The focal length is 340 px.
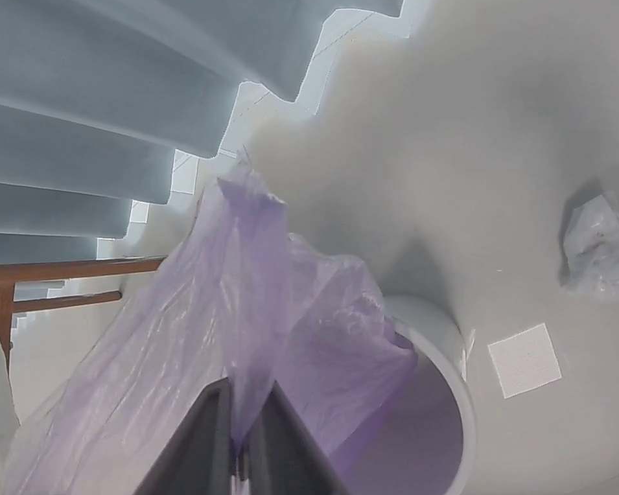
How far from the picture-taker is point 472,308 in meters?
0.45

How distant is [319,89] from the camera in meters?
0.54

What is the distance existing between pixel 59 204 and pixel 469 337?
2.544 feet

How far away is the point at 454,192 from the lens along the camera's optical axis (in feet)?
1.48

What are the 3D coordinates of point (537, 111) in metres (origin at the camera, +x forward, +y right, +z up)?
(0.384, 0.302, 0.166)

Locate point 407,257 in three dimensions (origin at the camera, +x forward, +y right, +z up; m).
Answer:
(0.487, 0.141, -0.015)

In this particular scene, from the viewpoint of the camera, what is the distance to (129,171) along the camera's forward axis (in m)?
0.56

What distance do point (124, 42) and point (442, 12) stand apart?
459 millimetres

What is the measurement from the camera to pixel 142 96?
0.42 meters

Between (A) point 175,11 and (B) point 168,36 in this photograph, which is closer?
(A) point 175,11

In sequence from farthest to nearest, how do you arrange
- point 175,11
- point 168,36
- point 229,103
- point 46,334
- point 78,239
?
1. point 46,334
2. point 78,239
3. point 229,103
4. point 168,36
5. point 175,11

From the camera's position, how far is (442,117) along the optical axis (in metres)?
0.45

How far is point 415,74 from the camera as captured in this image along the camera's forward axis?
458 mm

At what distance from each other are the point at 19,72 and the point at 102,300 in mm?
675

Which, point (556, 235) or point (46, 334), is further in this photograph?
point (46, 334)

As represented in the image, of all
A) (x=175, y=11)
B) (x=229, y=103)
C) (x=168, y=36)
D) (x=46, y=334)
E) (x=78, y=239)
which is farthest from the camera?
(x=46, y=334)

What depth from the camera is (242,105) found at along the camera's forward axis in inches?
24.63

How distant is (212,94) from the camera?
51.4 centimetres

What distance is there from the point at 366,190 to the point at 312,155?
114 millimetres

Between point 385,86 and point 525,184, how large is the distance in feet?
0.80

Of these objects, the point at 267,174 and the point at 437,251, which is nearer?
the point at 437,251

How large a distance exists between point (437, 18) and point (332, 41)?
178 mm

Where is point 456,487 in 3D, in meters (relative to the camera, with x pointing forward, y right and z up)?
(0.235, 0.123, -0.190)
